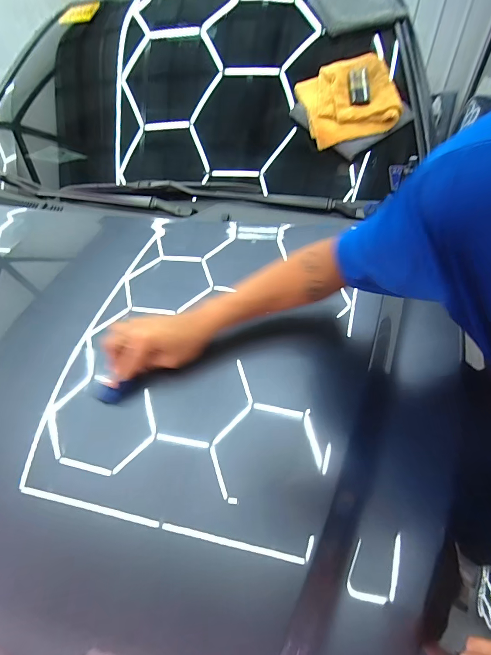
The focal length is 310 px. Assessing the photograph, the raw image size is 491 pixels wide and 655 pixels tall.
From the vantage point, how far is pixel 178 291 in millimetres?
1945

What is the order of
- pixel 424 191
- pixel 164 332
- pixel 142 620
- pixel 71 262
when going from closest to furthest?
pixel 424 191, pixel 164 332, pixel 142 620, pixel 71 262

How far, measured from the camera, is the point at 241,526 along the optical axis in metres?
0.868

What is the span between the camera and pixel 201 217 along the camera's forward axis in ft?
2.422

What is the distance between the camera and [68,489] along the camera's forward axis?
95.2 centimetres

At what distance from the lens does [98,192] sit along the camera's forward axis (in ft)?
2.692

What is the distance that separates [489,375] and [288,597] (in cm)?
63.0

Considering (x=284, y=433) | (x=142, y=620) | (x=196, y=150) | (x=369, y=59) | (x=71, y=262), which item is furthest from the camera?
(x=196, y=150)

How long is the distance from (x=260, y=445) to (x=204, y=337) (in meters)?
0.773

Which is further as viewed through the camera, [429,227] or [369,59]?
[369,59]

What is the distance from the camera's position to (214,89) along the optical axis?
164.7 cm

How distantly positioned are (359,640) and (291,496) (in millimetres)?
344

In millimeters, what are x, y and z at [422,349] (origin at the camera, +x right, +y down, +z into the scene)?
(300, 38, 532)

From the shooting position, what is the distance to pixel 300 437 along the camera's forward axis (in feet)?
3.696

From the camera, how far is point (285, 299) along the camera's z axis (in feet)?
1.494

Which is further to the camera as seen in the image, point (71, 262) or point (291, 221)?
point (71, 262)

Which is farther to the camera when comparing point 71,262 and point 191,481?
point 71,262

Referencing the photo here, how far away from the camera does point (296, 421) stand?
3.910 feet

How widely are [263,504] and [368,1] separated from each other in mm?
1551

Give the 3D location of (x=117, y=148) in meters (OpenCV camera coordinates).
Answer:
(-0.854, -1.188, 2.088)

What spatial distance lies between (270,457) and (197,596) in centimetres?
44.5

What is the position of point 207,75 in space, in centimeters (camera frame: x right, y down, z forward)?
(-20.8, -139.0, 172.9)

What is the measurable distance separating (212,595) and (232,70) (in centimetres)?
206.3
